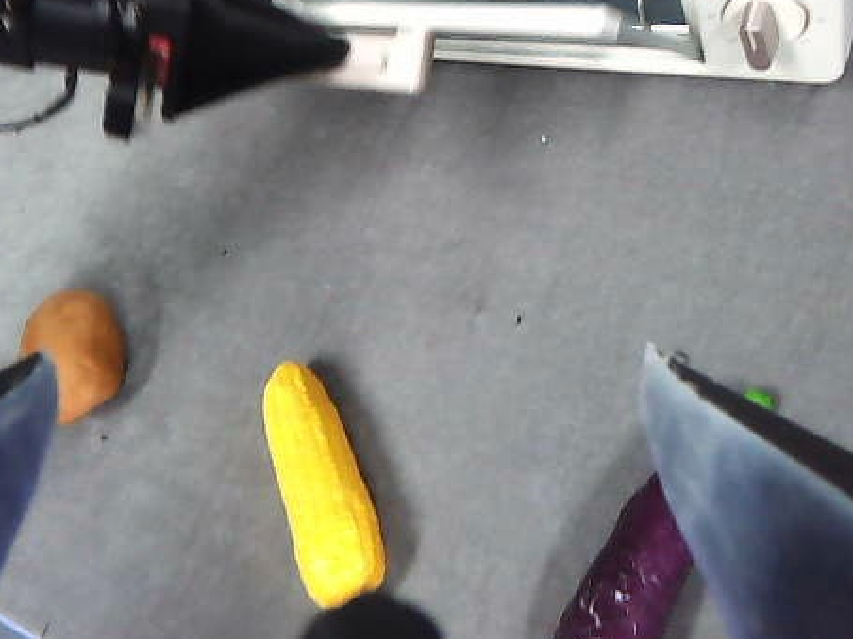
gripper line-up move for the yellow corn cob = left: 1 inch, then down: 8 inches
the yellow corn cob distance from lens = 17 inches
